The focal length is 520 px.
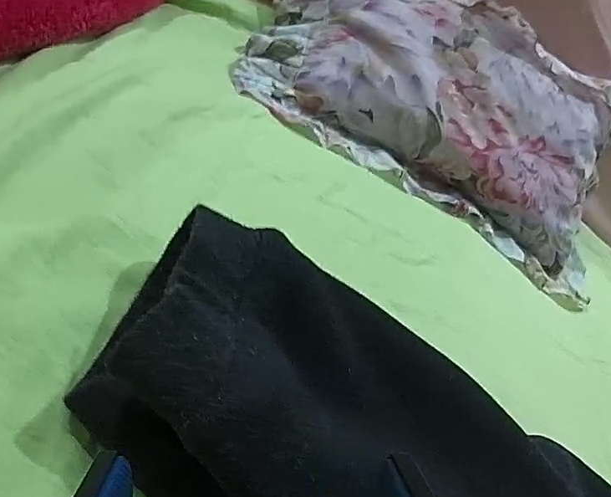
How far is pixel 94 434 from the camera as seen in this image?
149 mm

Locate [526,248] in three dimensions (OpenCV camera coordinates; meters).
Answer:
(0.253, -0.006, 0.553)

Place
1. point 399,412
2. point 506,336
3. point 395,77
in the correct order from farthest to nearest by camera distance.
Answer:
point 395,77
point 506,336
point 399,412

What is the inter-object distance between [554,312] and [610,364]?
105mm

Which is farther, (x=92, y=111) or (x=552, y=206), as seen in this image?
(x=552, y=206)

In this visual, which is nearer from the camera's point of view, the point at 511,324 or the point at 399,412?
the point at 399,412

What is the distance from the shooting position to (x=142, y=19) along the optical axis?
0.434m

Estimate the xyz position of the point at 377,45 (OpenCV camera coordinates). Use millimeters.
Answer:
(74, -203, 485)

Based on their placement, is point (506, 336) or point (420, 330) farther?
point (506, 336)

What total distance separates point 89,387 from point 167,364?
3.1 centimetres

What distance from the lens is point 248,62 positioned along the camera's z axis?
1.529ft

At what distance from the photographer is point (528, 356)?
39.9 cm

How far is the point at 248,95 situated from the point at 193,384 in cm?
33.7

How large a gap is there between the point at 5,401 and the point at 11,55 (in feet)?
0.804

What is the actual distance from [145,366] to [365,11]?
45.8 cm

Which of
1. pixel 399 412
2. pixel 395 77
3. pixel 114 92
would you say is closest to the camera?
pixel 399 412

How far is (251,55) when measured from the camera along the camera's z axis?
48.6cm

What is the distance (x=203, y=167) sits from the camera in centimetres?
31.6

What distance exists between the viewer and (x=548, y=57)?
525 mm

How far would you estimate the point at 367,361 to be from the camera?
199 mm

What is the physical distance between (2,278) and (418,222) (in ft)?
1.134

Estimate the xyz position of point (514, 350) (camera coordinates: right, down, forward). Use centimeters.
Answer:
(17.2, 7.7, 39.2)

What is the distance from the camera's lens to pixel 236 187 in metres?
0.323
